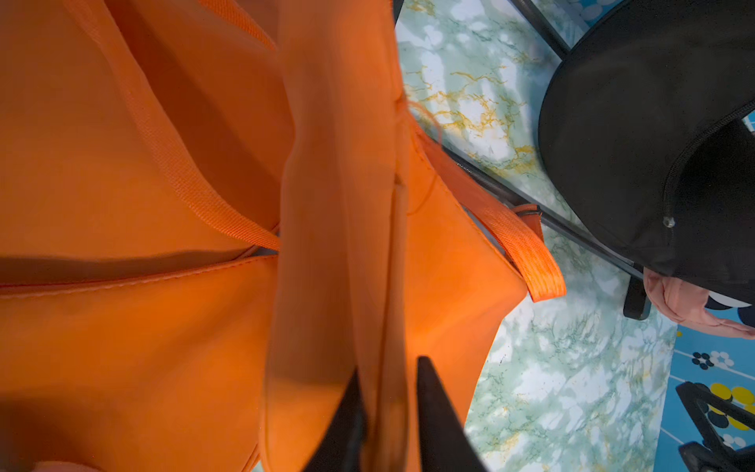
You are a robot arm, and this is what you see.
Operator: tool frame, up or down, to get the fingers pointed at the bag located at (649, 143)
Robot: up
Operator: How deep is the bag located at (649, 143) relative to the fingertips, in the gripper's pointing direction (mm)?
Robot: 219 millimeters
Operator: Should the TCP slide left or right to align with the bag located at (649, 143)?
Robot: right
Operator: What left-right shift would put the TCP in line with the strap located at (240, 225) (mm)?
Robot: 88 millimeters to the left
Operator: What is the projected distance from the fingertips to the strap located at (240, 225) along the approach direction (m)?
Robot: 0.075 meters
